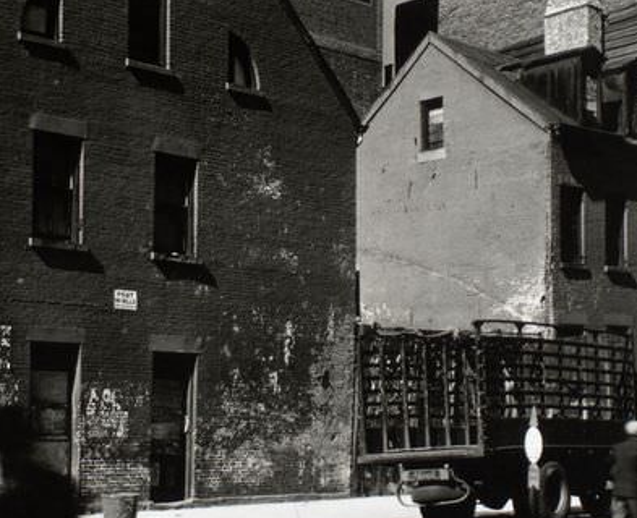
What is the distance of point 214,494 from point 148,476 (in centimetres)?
152

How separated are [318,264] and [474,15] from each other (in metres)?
20.8

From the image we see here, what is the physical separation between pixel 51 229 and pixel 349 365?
7257mm

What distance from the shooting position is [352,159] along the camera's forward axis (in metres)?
27.8

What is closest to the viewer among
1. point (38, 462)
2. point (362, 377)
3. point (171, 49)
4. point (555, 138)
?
point (38, 462)

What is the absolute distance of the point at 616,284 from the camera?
113 ft

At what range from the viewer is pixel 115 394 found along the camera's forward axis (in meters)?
22.9

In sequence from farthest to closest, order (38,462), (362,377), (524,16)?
1. (524,16)
2. (362,377)
3. (38,462)

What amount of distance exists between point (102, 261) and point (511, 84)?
14851 millimetres

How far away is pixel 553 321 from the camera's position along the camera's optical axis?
1268 inches

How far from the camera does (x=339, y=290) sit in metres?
27.1

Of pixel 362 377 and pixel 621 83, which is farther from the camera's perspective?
pixel 621 83

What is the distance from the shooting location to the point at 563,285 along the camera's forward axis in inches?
1299

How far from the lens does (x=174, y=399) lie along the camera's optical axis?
24.1 meters

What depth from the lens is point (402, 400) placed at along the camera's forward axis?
2051 centimetres

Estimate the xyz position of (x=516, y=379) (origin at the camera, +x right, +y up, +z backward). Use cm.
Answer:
(295, -180, -2159)

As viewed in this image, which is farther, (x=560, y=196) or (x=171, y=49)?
(x=560, y=196)

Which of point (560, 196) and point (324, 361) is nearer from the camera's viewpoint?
point (324, 361)

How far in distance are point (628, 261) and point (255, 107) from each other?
12843 mm

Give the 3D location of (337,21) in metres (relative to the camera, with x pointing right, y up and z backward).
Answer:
(0.54, 6.61, -39.34)

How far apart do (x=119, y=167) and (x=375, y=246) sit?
14.0 metres

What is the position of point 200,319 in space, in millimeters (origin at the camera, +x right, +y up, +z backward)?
(-2048, -1054, -24453)

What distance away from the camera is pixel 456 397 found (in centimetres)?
2120
